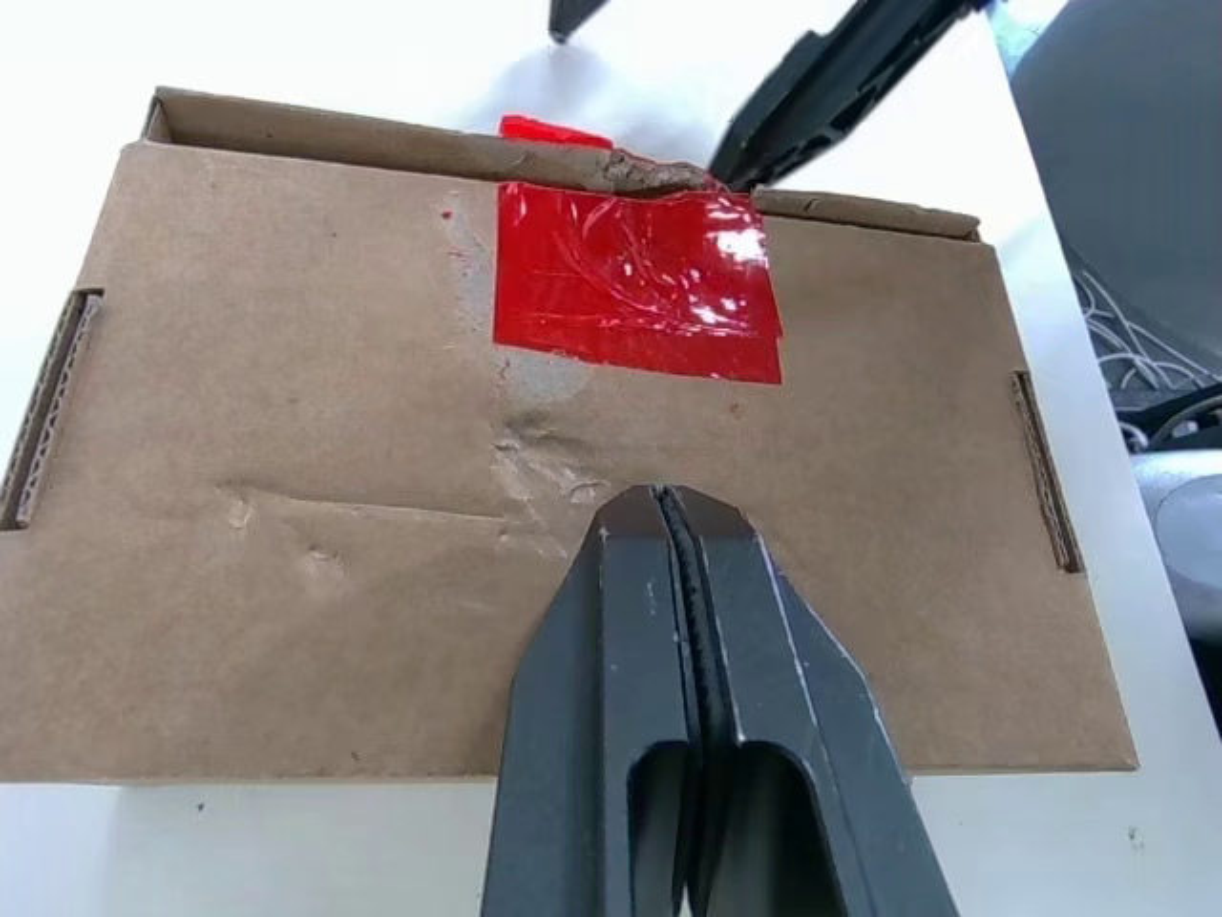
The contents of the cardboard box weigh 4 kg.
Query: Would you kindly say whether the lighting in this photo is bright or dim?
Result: The lighting is bright.
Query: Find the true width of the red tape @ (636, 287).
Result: 4.6 cm.
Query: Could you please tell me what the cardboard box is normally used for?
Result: A cardboard box is normally used for storing or shipping things.
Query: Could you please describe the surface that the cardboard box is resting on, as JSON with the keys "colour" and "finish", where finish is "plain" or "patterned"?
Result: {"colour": "white", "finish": "plain"}
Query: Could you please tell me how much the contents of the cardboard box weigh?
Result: The contents of the cardboard box weigh 4 kg.
